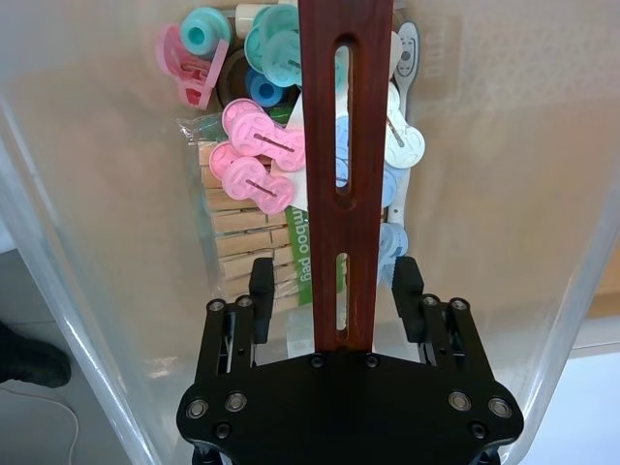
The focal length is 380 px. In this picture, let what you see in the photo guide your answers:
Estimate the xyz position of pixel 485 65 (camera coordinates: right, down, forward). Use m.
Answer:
(0.112, -0.106, 0.238)

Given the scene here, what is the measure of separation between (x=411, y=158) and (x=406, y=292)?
0.091m

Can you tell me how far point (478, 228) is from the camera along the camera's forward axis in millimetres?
303

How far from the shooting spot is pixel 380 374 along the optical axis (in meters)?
0.118

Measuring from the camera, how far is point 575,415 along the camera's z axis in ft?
1.271

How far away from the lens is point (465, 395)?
110mm

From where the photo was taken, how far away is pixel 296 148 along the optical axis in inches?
8.52

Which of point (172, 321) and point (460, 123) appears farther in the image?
point (172, 321)

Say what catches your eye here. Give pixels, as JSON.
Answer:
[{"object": "red-brown handle", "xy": [316, 146]}]

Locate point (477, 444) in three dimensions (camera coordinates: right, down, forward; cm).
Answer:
(4.4, 5.5, 9.7)

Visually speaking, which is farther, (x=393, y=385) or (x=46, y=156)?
(x=46, y=156)

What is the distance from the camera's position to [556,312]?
35.8 centimetres

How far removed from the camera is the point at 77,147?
244 millimetres

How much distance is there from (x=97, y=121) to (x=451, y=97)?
0.227 metres

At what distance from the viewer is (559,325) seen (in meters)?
0.364

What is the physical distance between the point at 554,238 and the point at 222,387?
0.308 metres

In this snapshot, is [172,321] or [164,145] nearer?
[164,145]

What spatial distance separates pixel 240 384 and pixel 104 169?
0.655 feet
